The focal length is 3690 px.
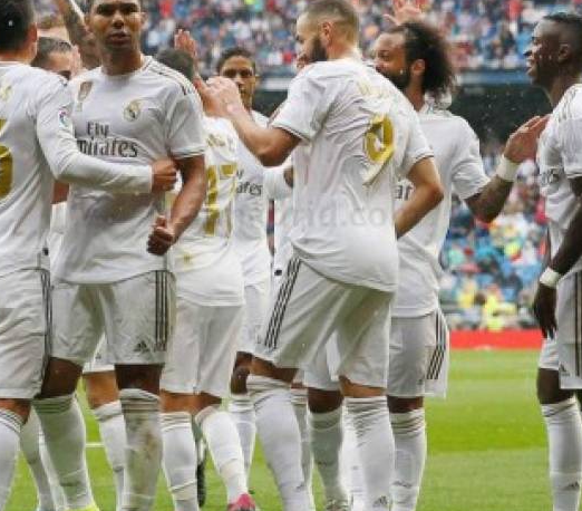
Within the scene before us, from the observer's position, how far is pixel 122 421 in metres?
17.5

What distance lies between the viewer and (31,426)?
57.7ft

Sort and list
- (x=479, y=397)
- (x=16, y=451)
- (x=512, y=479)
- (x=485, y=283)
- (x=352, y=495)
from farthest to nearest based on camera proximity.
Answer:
(x=485, y=283) → (x=479, y=397) → (x=512, y=479) → (x=352, y=495) → (x=16, y=451)

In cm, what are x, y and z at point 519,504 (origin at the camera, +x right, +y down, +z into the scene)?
(129, 141, 2086)

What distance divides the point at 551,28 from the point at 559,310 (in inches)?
49.7

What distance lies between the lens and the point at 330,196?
591 inches

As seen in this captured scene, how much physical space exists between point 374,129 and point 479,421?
806 inches

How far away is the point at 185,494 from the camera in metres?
17.1

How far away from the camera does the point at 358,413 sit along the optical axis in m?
15.0

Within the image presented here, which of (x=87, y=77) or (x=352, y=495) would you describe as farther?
(x=352, y=495)

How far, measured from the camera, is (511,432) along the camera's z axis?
107 feet

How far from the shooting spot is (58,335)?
49.5 ft

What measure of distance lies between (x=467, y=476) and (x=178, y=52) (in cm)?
800

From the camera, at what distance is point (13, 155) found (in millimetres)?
14887

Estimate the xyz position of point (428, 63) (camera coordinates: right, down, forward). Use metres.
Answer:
(0.63, -0.88, 16.86)

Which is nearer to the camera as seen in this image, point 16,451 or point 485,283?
point 16,451

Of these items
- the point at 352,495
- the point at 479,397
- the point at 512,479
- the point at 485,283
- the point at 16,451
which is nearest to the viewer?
the point at 16,451

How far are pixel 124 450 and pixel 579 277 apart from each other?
2487 mm

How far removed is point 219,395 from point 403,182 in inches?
67.9

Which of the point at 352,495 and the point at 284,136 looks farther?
the point at 352,495

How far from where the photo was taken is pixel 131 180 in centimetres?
1451

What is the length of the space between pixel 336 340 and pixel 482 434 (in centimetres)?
1678

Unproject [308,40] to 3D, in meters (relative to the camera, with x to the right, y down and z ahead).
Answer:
(0.07, -0.90, 15.50)
